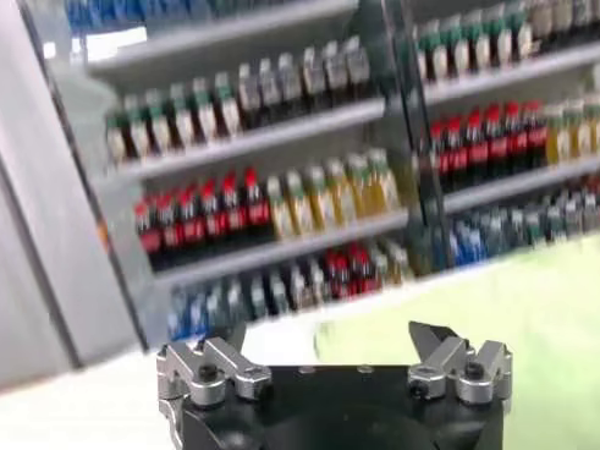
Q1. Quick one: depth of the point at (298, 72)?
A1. 1241 millimeters

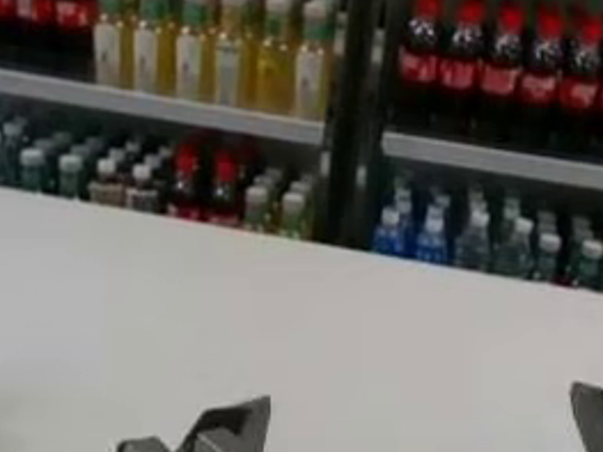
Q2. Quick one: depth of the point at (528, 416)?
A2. 461 millimeters

